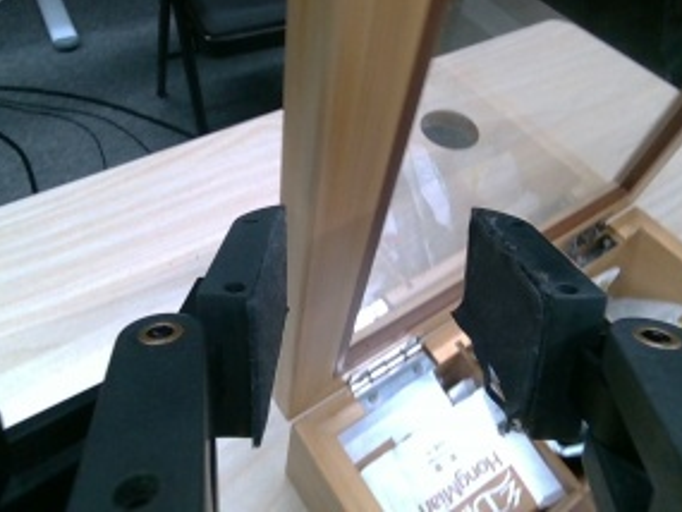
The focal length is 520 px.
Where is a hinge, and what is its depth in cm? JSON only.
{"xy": [386, 374], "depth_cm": 21.7}
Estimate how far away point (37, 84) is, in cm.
137.8
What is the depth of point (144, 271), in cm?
32.2
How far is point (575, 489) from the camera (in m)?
0.194
